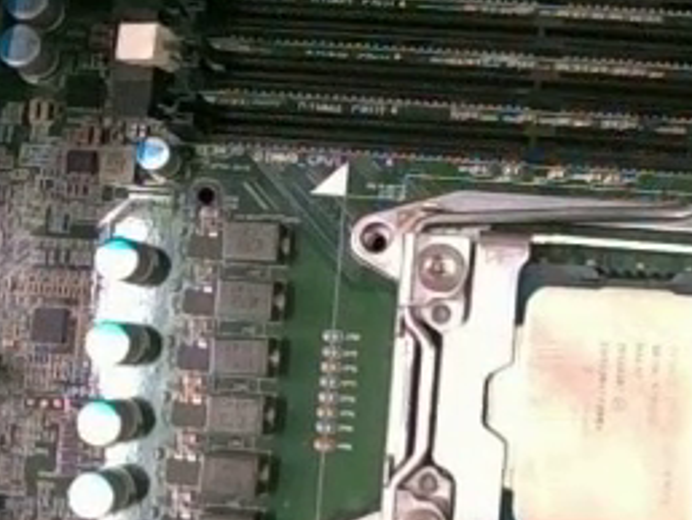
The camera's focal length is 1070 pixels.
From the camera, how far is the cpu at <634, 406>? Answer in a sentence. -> The distance from the camera to the cpu at <634, 406> is 178 mm.
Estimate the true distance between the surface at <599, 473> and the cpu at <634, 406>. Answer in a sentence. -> The distance from the surface at <599, 473> to the cpu at <634, 406> is 13 mm.
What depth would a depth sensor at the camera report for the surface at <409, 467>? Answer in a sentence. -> The range from the camera to the surface at <409, 467> is 185 mm.
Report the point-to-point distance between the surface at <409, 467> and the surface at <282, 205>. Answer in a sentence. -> The surface at <409, 467> and the surface at <282, 205> sit about 53 mm from each other.
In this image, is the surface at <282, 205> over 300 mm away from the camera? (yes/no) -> no
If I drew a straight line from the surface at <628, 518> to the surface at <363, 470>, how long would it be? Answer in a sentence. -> The 3D distance between the surface at <628, 518> and the surface at <363, 470> comes to 47 mm.
